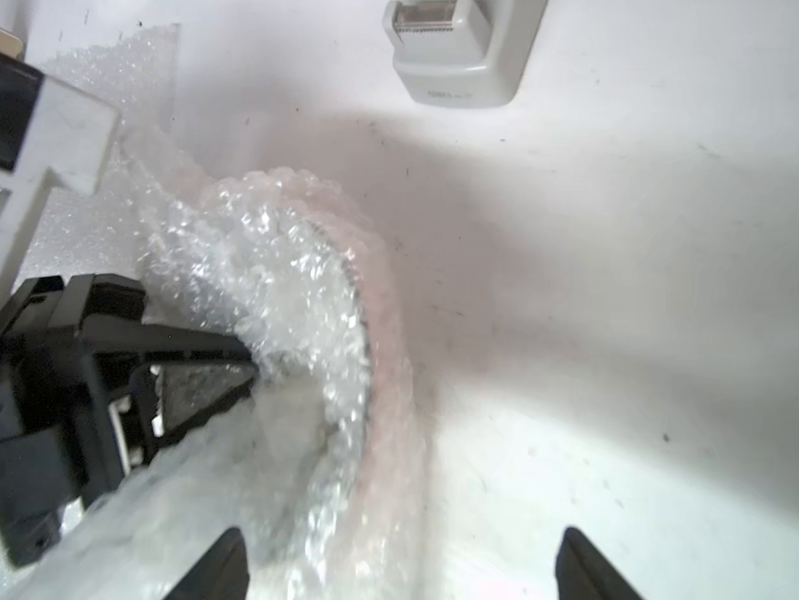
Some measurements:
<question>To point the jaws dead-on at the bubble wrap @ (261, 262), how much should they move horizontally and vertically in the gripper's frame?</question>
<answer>Move 4.8 centimetres to the left and 3.6 centimetres up to align with the bubble wrap @ (261, 262).</answer>
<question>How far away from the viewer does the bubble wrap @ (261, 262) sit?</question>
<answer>The camera is 14.4 centimetres from the bubble wrap @ (261, 262).</answer>
